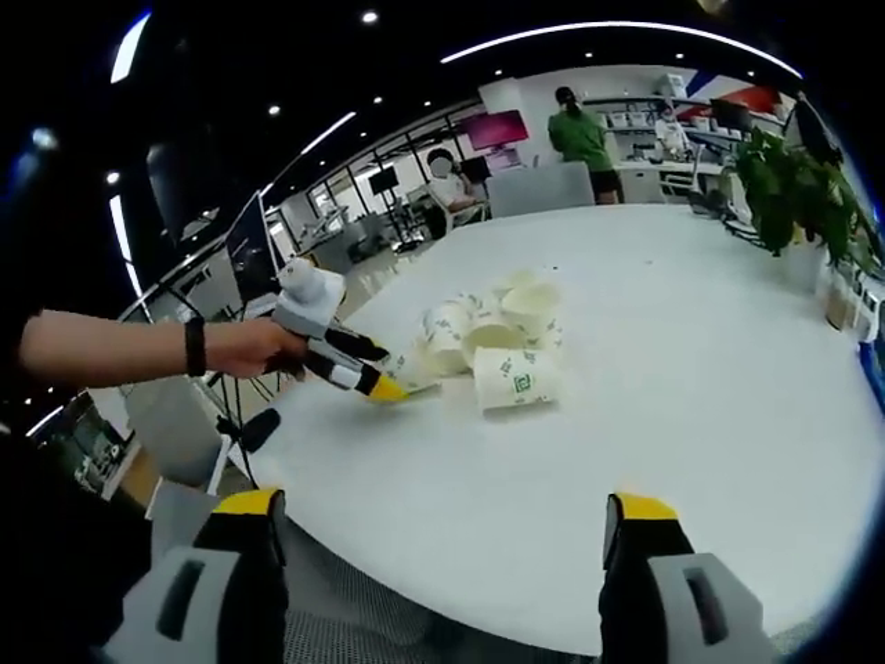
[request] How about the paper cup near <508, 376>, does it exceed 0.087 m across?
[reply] no
